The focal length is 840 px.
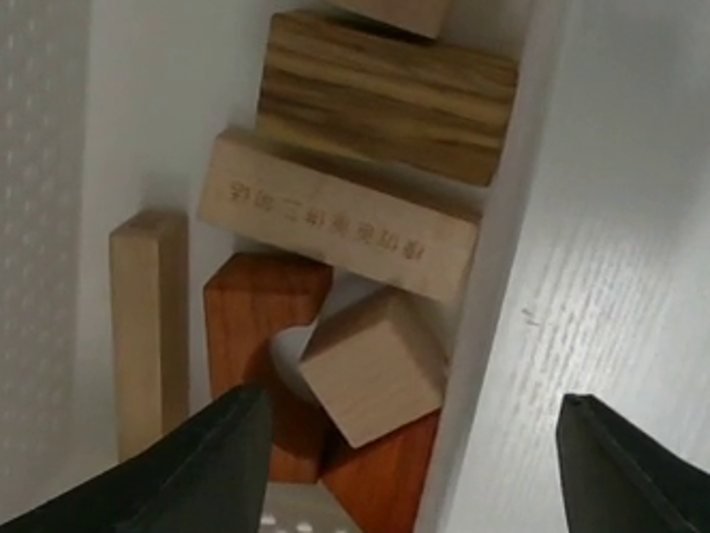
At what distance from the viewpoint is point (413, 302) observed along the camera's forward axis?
0.237 m

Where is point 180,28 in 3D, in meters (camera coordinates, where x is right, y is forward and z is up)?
(-0.048, 0.239, 0.066)

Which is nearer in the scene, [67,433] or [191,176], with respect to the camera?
[191,176]

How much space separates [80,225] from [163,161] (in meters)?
0.034

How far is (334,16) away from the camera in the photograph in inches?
8.80

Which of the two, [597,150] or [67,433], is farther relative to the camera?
[67,433]

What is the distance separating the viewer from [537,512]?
0.262 m

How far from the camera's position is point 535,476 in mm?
258

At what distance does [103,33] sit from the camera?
0.795ft

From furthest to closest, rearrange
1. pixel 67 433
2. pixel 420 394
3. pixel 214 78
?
pixel 67 433 → pixel 214 78 → pixel 420 394

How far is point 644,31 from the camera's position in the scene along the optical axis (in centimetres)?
21.3

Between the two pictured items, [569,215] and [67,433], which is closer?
[569,215]

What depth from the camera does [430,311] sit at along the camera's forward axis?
0.237m

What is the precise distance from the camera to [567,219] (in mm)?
232

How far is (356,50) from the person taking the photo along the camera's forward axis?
19.9 cm

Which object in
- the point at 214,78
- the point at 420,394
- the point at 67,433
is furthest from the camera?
the point at 67,433

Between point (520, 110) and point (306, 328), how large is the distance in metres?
0.087

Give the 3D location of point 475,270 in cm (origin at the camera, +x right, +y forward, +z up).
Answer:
(3.3, 22.8, -0.1)

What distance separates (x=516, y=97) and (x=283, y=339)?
0.095 meters

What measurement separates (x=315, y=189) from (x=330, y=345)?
0.136 ft

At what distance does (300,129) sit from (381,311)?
0.170 ft

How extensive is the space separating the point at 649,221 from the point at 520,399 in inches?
2.60

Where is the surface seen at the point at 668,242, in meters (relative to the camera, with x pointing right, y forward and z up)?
(0.087, 0.227, 0.007)
